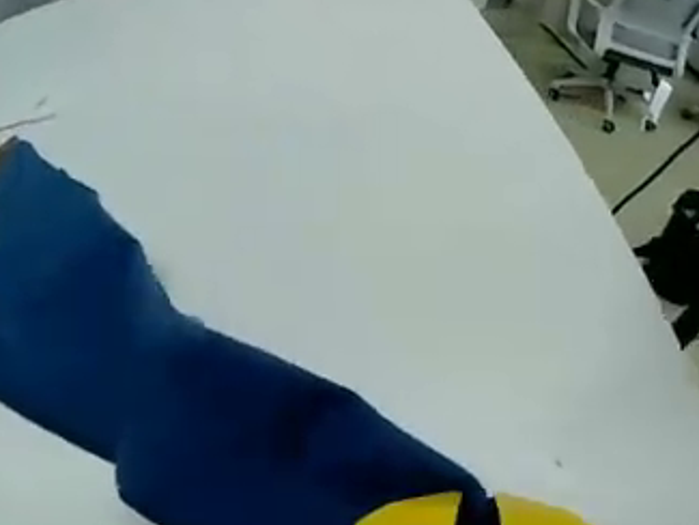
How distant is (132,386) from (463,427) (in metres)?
0.131

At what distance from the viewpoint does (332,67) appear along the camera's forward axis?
38.7 centimetres

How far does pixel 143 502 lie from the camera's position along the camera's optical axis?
12.0cm

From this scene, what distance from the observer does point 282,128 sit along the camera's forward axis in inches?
12.27

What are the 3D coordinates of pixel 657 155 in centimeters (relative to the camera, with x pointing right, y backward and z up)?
(138.8, -171.0, 52.5)

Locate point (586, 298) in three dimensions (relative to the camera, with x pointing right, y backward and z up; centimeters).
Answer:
(12.0, -20.9, -1.8)

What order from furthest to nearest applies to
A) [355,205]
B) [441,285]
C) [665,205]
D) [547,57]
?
[547,57]
[665,205]
[355,205]
[441,285]

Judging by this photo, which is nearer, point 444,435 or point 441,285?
point 444,435

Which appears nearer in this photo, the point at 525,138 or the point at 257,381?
the point at 257,381

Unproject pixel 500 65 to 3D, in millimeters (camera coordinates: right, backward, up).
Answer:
(142, -410, 202)

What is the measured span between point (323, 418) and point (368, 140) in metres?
0.211

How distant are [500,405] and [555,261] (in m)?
0.097

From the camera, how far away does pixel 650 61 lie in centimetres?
156.9

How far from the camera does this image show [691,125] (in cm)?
199.8

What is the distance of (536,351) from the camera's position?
189 millimetres

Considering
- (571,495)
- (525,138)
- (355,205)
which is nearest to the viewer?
(571,495)

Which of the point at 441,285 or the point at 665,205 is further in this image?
the point at 665,205

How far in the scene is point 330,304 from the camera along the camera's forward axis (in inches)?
8.21

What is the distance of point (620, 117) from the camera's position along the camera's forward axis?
192.9 cm

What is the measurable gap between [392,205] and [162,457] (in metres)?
0.179

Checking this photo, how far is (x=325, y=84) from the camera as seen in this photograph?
1.180ft

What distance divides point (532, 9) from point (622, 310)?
3.919 meters

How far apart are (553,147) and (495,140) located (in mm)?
47
